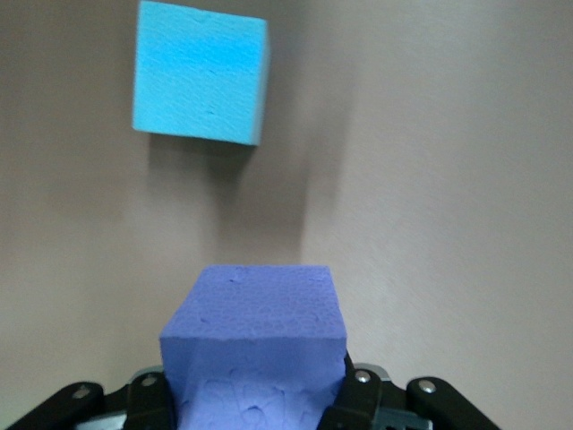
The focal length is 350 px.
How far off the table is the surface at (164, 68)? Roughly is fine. About 6 cm
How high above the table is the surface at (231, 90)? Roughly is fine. About 6 cm
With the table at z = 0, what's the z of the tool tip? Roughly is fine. About 8 cm
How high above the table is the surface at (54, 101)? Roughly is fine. About 0 cm
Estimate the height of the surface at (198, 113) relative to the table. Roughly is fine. About 6 cm
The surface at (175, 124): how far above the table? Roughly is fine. About 6 cm
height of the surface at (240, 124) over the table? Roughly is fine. About 6 cm
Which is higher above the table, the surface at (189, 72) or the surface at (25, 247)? The surface at (189, 72)
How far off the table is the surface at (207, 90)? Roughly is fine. About 6 cm
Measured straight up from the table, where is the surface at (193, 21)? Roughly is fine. About 6 cm
